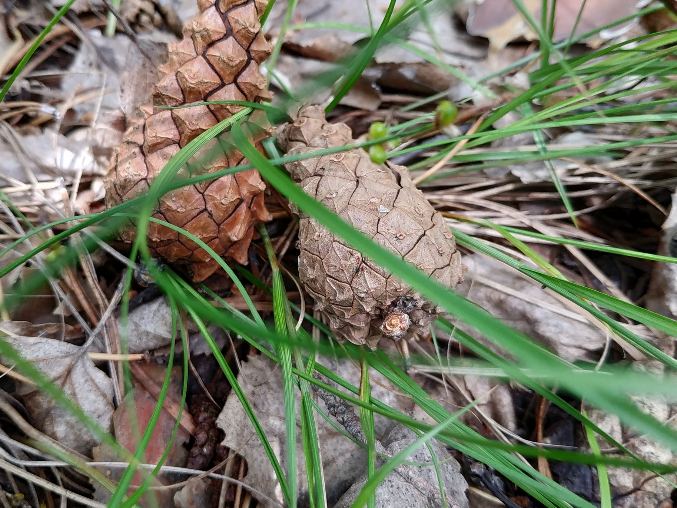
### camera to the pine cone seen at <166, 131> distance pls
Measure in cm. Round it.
roughly 12 centimeters

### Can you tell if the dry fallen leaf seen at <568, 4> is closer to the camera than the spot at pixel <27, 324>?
no

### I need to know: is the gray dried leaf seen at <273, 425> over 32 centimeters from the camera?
no

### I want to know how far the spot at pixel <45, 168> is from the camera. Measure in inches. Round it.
roughly 6 inches

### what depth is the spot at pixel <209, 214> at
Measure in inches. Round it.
roughly 5 inches

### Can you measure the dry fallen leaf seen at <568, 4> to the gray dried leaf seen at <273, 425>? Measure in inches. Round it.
roughly 5 inches

